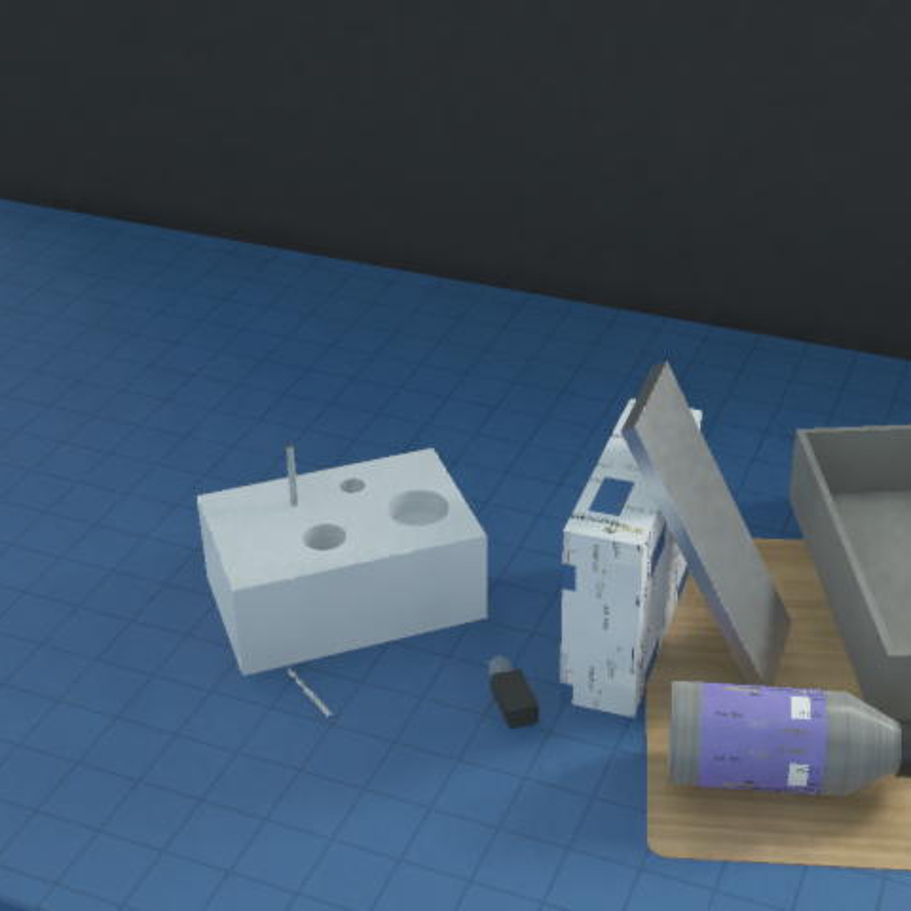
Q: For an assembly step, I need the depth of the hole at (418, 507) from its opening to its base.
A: 0.6 inches
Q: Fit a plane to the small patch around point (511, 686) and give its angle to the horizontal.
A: 1 degree
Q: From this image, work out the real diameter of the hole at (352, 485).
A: 0.6 inches
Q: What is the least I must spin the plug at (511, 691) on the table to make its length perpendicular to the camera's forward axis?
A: 73 degrees
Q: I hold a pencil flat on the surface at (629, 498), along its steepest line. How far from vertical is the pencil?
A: 90 degrees
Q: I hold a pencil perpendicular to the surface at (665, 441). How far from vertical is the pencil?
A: 63 degrees
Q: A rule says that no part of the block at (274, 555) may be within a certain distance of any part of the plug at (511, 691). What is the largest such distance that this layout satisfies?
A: 1.9 inches
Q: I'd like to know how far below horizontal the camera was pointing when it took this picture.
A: 33 degrees
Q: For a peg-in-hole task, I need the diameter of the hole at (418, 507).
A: 1.5 inches
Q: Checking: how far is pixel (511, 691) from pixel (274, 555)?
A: 6.1 inches
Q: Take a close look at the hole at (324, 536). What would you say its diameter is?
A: 1.0 inches
